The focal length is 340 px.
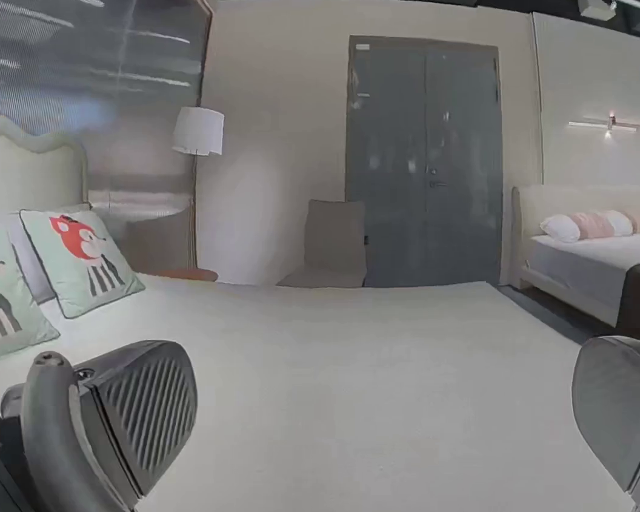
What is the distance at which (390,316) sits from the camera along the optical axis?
1122mm

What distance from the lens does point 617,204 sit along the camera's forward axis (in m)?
2.471

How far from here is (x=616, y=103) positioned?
2448mm

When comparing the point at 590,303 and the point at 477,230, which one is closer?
the point at 590,303

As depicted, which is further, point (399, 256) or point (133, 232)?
point (399, 256)

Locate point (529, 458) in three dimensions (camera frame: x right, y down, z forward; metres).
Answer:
(0.302, 0.347, 0.430)

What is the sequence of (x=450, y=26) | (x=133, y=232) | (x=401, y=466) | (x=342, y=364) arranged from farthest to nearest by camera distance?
(x=450, y=26) → (x=133, y=232) → (x=342, y=364) → (x=401, y=466)

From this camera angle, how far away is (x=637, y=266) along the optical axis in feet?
4.330

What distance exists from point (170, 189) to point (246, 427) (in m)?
2.391

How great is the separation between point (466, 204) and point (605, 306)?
5.244 ft

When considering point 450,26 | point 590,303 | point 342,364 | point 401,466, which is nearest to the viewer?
point 401,466

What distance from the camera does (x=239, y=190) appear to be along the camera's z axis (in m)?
3.021

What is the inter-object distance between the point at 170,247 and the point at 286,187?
1.118 metres

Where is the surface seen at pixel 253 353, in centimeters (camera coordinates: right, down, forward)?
(-17.8, 25.6, 88.8)

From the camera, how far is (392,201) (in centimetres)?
293.4

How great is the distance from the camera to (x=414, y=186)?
2.891m

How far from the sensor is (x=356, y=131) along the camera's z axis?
2.847m

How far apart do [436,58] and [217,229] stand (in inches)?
100.54

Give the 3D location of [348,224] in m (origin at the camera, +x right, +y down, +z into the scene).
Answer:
(0.178, -0.196, 2.138)

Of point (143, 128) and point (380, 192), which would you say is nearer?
point (143, 128)

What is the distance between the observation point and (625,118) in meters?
2.462

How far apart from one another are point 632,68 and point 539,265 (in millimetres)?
2724

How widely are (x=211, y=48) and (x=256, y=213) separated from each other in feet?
5.422
